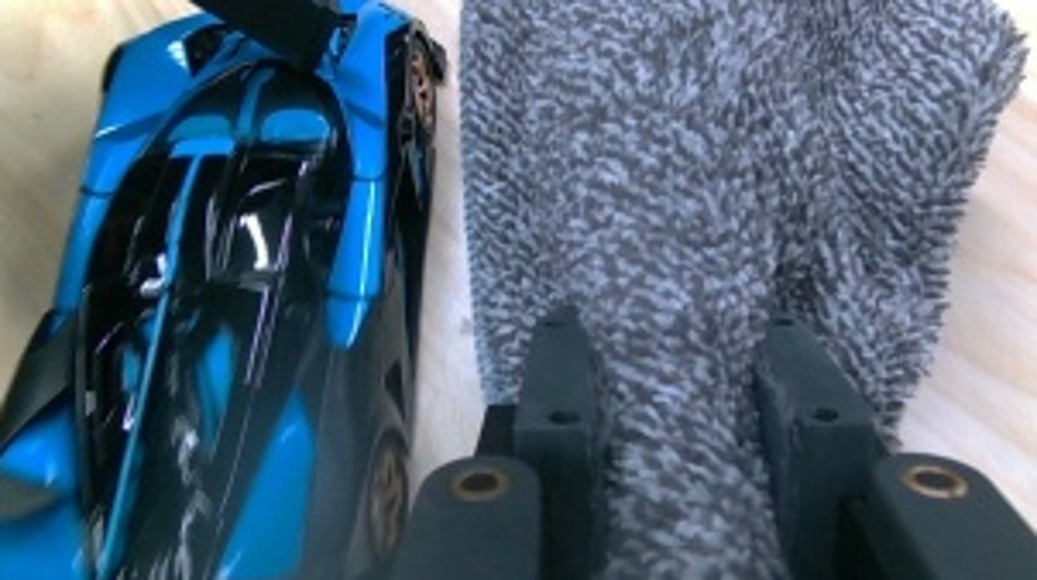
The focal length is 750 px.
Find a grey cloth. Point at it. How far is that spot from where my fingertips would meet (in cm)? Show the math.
Where the fingertips would meet: at (658, 365), depth ~ 11.2 cm
Grey cloth: at (715, 132), depth ~ 10.0 cm
Ahead = object depth - fingertip depth = 10.0 - 11.2 = -1.2 cm
Right of the fingertips ~ 0.7 cm
Down from the fingertips ~ -3.2 cm
Distance = sqrt(ahead**2 + right**2 + down**2) = sqrt((-1.2)**2 + 0.7**2 + (-3.2)**2) = 3.5 cm
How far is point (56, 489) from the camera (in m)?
0.117
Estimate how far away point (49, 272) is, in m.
0.167
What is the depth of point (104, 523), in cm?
11.2
